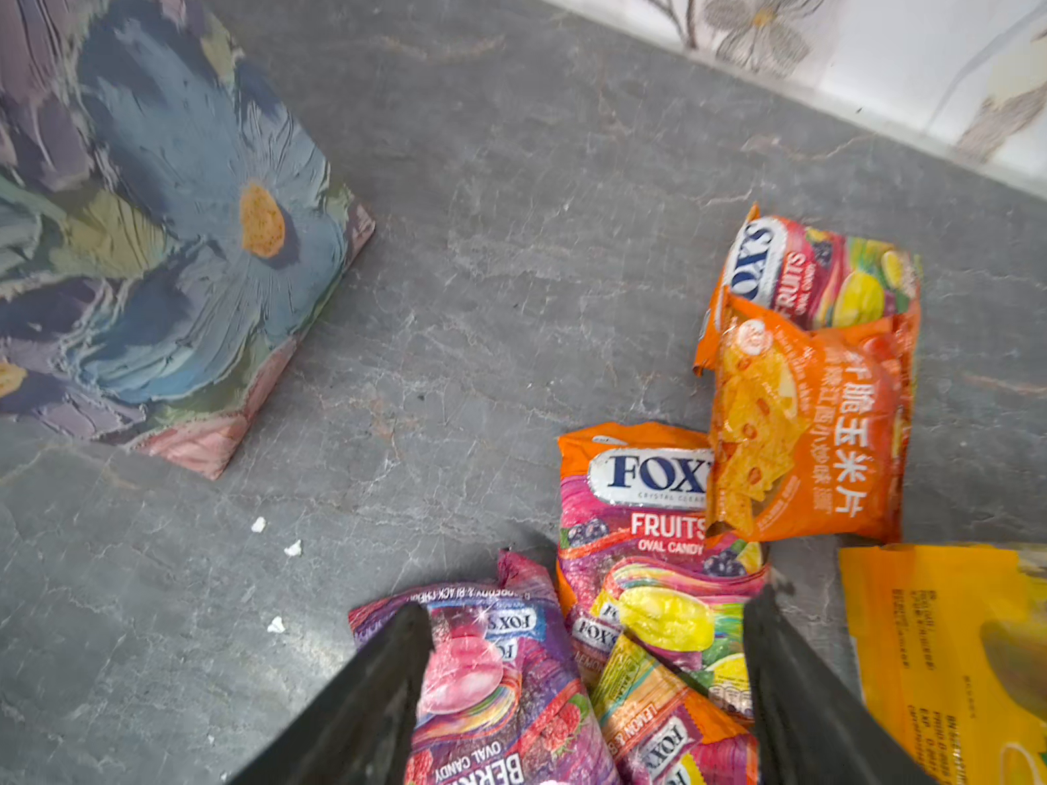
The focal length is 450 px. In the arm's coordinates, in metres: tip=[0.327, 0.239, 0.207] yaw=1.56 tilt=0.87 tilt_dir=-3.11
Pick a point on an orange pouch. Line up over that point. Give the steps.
Orange pouch: at (813, 395)
Where the gripper would land: (592, 596)
Error right in the picture: about 0.124 m
Error up in the picture: about 0.095 m
Picture right, in the arm's axes = (cos(yaw), sin(yaw)) = (cos(1.56), sin(1.56)) = (0.011, 1.000)
Picture up, in the arm's axes = (-sin(yaw), cos(yaw)) = (-1.000, 0.011)
Move = error right * picture right + error up * picture up = 0.124 * (0.011, 1.000) + 0.095 * (-1.000, 0.011) = (-0.094, 0.125) m
Goal = tip + move = (0.327, 0.239) + (-0.094, 0.125) = (0.233, 0.364) m
Distance to move = sqrt((-0.094)^2 + 0.125^2) = 0.156 m
Lined up before moving (within 0.02 m)? 0.156 >= 0.02, so no
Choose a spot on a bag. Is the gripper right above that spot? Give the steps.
Bag: at (1029, 670)
Where the gripper would land: (592, 596)
Error right in the picture: about 0.197 m
Error up in the picture: about -0.029 m
Picture right, in the arm's axes = (cos(yaw), sin(yaw)) = (cos(1.56), sin(1.56)) = (0.011, 1.000)
Picture up, in the arm's axes = (-sin(yaw), cos(yaw)) = (-1.000, 0.011)
Move = error right * picture right + error up * picture up = 0.197 * (0.011, 1.000) + (-0.029) * (-1.000, 0.011) = (0.031, 0.197) m
Goal = tip + move = (0.327, 0.239) + (0.031, 0.197) = (0.358, 0.436) m
Distance to move = sqrt(0.031^2 + 0.197^2) = 0.199 m
Lined up (within 0.02 m)? 0.199 >= 0.02, so no
